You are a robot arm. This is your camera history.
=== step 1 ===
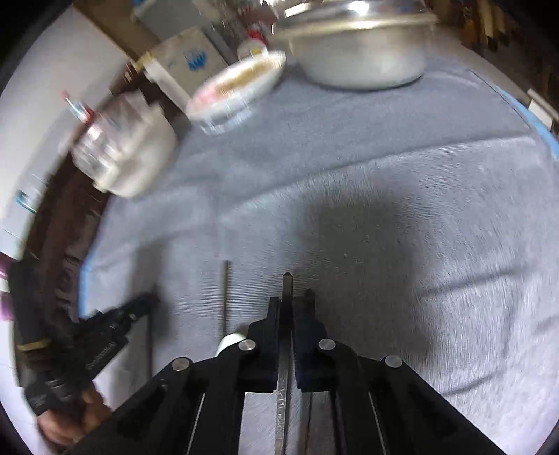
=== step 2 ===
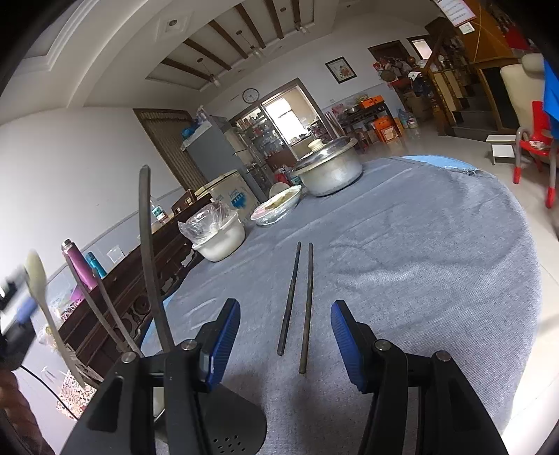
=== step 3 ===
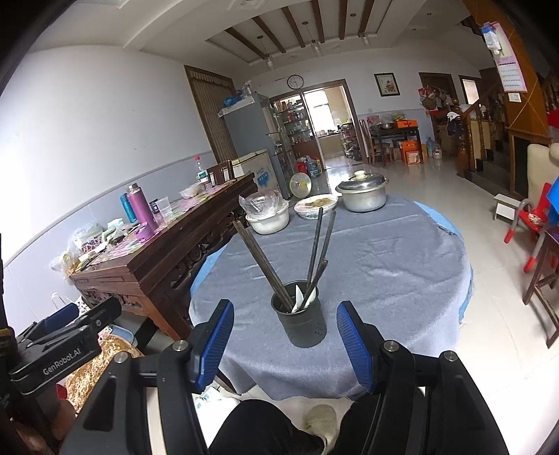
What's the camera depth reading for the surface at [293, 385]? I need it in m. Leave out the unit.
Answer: 0.333
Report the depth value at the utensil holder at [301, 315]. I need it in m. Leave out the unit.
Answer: 0.322
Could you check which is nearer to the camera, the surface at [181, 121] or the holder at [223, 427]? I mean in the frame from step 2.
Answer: holder at [223, 427]
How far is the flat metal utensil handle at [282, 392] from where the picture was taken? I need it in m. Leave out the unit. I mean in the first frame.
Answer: 0.114
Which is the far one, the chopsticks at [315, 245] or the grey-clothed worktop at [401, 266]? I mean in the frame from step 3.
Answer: grey-clothed worktop
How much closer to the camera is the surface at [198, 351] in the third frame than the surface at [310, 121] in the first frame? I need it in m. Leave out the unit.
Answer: 0.122
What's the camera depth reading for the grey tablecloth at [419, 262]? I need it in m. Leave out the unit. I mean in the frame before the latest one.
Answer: 0.204
